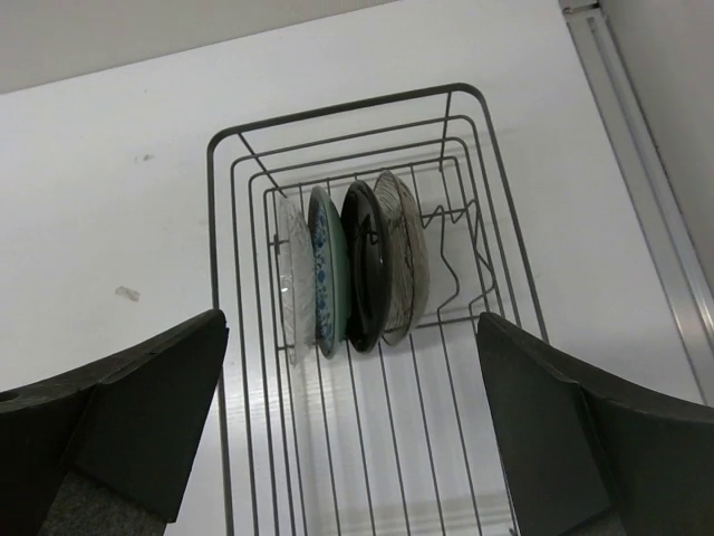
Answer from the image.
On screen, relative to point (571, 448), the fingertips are higher.
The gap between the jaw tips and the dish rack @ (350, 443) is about 30.7 cm.
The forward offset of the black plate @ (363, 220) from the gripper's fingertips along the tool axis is 17.0 cm.
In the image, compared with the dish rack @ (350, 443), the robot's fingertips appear higher.
